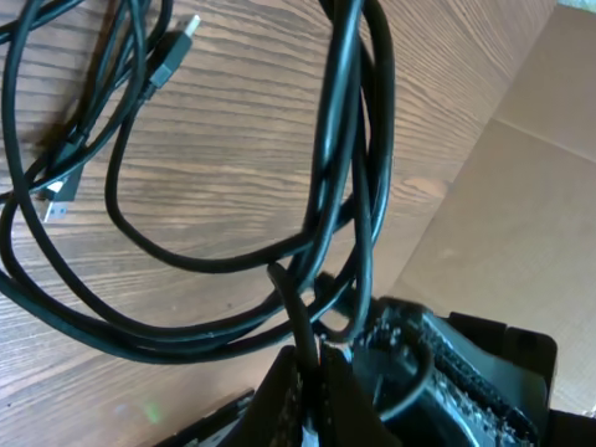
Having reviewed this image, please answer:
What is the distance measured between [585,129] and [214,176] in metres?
0.676

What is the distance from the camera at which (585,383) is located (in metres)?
0.694

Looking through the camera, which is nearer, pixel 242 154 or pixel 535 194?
pixel 242 154

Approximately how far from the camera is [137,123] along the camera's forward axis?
0.243 metres

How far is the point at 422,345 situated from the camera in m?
0.111

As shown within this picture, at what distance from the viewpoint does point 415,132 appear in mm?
540

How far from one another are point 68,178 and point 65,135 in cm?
2.4

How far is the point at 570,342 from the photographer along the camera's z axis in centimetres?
70.4

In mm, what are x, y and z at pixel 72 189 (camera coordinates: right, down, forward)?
(-128, -19, 234)

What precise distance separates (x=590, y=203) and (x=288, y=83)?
2.064 ft

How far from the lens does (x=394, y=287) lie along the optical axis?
905 mm

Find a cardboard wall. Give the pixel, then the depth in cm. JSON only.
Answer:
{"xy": [563, 212], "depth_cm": 69.7}

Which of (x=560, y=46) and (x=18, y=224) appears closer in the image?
(x=18, y=224)

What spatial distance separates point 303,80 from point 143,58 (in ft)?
0.471

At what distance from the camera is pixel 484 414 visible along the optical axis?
0.402 feet

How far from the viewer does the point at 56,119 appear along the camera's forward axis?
0.210 m

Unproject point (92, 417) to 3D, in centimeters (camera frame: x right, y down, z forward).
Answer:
(-18.4, 17.4, 36.7)

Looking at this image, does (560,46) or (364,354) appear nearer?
(364,354)

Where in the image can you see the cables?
[333,186]
